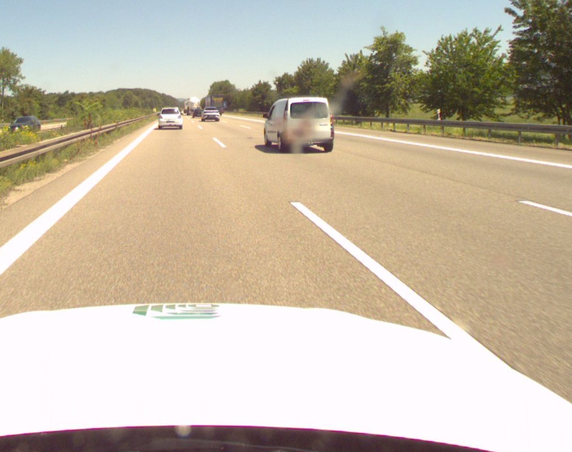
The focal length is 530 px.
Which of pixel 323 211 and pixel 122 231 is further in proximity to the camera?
pixel 323 211

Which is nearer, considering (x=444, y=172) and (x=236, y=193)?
(x=236, y=193)

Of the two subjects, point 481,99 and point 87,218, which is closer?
point 87,218

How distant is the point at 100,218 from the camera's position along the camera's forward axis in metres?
7.19

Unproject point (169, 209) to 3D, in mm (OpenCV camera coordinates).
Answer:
(-1756, -211, 7961)

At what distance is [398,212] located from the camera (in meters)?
8.14

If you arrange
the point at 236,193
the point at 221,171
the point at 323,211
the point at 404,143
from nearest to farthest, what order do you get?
1. the point at 323,211
2. the point at 236,193
3. the point at 221,171
4. the point at 404,143

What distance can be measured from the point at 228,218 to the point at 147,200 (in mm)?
1886

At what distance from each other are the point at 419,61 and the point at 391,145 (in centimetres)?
2827

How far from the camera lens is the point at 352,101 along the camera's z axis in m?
52.0

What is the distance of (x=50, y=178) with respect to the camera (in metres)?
11.2

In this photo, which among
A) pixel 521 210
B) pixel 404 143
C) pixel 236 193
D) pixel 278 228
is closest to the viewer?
pixel 278 228

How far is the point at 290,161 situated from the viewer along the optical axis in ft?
49.8

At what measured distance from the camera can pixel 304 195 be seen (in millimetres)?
9439

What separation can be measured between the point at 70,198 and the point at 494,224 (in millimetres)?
6242

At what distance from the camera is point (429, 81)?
3676 centimetres

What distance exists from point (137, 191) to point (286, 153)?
27.8 ft

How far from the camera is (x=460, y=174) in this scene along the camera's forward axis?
12511mm

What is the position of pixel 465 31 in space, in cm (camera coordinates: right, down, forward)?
(1188, -1304, 3747)

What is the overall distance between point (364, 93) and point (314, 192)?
134 ft

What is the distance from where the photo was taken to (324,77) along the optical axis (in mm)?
64458

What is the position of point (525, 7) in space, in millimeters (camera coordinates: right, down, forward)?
(11003, -10143, 26299)

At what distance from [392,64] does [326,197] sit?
38732mm
